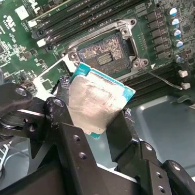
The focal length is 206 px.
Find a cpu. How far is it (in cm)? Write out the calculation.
Position in the image: (95, 95)
Opposite edges: (69, 89), (116, 114)
Size in the image = √((116 - 69)² + (114 - 89)²) = 53 px
True size ≈ 3.9 cm
Distance = focal length × true size / size in the image = 206 × 3.9 / 53 = 15.2 cm
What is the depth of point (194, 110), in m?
0.265
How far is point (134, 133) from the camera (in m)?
0.132
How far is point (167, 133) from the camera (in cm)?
25.7
